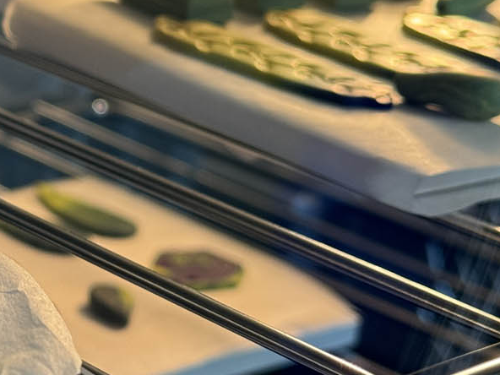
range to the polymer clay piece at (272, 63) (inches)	21
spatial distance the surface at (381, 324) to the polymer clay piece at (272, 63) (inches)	3
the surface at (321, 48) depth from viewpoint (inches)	22
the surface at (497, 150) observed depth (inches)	19
